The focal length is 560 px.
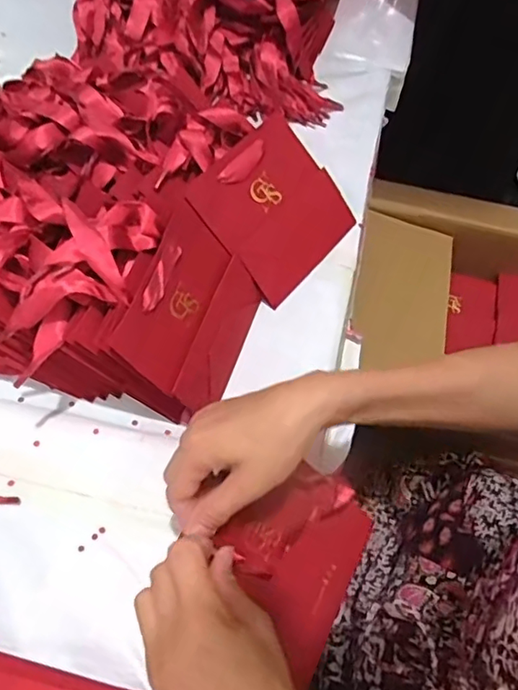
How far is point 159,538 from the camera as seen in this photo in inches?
17.22

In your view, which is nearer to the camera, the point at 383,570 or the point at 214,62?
the point at 383,570

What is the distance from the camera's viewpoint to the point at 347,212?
57.7cm

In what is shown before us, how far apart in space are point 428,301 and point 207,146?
0.553 metres

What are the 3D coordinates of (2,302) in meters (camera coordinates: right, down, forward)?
(-0.190, -0.032, 0.415)

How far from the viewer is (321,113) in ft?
2.116

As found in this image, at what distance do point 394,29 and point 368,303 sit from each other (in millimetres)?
410

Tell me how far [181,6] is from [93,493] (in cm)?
53.2

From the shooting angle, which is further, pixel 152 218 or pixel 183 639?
pixel 152 218

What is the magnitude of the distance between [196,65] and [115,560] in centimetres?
53.0

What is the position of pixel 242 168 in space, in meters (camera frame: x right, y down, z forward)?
(-0.016, -0.166, 0.518)

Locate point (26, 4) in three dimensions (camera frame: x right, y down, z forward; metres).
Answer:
(-0.302, -0.443, 0.719)

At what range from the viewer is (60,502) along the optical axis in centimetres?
44.5

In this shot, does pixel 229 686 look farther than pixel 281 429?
No

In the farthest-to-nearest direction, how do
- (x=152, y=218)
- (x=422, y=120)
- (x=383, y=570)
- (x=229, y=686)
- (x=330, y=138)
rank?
1. (x=422, y=120)
2. (x=330, y=138)
3. (x=383, y=570)
4. (x=152, y=218)
5. (x=229, y=686)

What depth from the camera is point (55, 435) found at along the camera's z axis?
46.7 cm

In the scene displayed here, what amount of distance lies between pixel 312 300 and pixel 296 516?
21.1cm

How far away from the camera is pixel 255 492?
0.355 m

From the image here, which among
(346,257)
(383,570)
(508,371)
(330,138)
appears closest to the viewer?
(508,371)

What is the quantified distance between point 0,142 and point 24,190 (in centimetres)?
14.3

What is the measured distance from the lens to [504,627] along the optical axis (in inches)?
11.39

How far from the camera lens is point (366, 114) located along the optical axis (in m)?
0.672

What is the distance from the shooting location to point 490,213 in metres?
0.893
